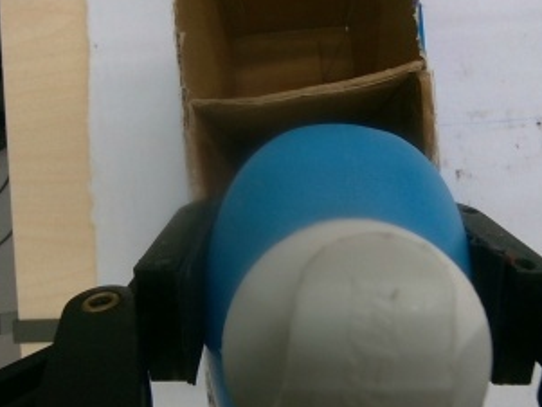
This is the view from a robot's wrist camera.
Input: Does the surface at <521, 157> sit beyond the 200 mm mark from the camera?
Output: yes
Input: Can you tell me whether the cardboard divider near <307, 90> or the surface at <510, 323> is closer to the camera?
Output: the surface at <510, 323>
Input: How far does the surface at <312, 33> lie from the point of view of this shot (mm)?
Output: about 316 mm
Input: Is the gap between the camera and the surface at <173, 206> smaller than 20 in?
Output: yes
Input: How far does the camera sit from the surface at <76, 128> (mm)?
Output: about 351 mm
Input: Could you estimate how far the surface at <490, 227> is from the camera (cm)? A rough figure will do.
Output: about 9 cm
